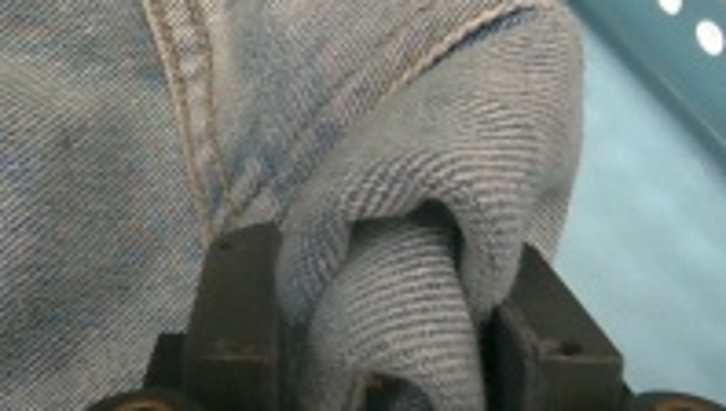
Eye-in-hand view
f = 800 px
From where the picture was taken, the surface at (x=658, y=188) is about 207 mm away.
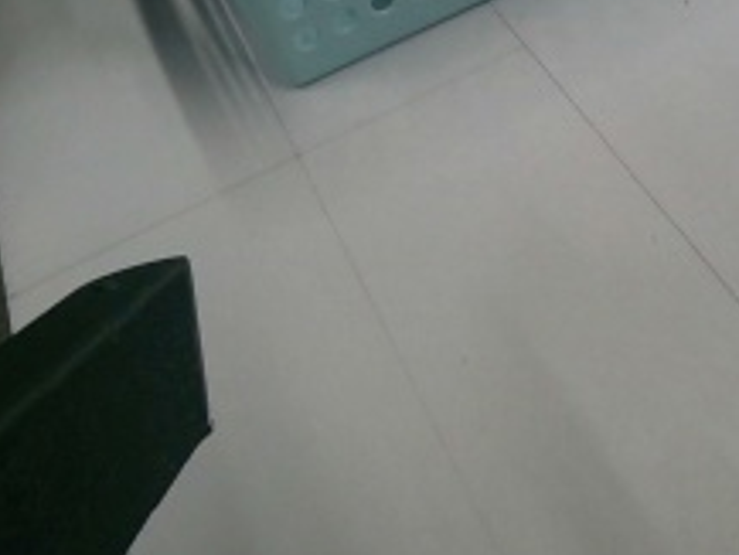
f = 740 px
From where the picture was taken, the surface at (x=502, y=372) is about 207 mm away.
